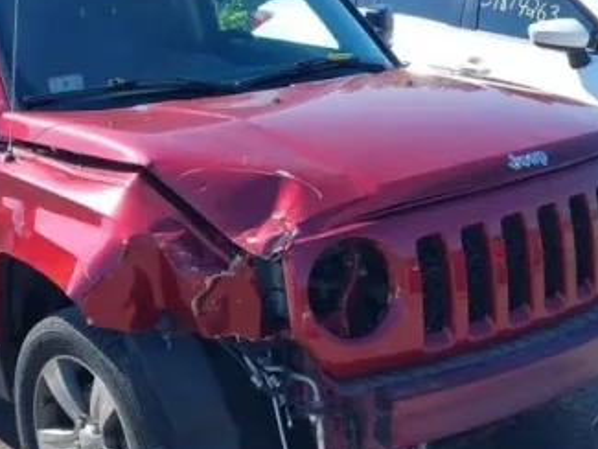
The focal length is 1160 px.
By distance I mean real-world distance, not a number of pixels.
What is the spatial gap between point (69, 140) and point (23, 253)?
367 millimetres

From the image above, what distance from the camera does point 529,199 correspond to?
10.7 feet

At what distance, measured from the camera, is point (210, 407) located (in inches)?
120

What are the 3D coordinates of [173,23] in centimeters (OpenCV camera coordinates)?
(-45, -73, 417)

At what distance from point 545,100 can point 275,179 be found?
1.29 metres

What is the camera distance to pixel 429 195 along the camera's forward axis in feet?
10.1

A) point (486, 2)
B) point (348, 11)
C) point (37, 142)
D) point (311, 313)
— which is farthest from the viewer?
point (486, 2)

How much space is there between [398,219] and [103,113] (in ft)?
3.61

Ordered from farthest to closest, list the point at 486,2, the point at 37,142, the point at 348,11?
the point at 486,2, the point at 348,11, the point at 37,142

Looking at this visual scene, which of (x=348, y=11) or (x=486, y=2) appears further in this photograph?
(x=486, y=2)

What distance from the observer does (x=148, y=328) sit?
3.04m

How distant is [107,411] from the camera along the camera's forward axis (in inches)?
132

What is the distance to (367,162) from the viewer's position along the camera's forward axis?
314 centimetres

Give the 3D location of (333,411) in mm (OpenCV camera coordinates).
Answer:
(86, 465, 2920)

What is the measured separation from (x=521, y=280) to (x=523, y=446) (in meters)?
1.22

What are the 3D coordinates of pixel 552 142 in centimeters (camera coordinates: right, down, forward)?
(74, -24, 345)

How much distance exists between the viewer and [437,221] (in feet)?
10.1

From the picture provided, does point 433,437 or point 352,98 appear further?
point 352,98

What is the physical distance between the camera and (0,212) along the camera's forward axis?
355 centimetres

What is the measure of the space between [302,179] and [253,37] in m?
1.46

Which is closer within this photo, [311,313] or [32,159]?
[311,313]

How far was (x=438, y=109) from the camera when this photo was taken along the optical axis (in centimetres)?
366

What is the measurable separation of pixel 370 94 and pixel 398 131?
49 cm
